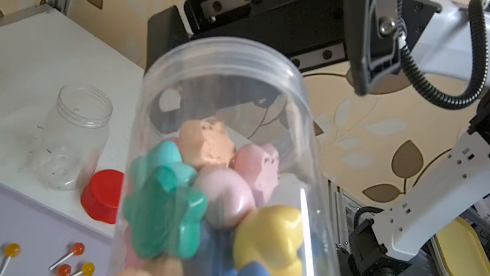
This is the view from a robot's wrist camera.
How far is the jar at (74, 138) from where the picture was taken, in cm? 39.1cm
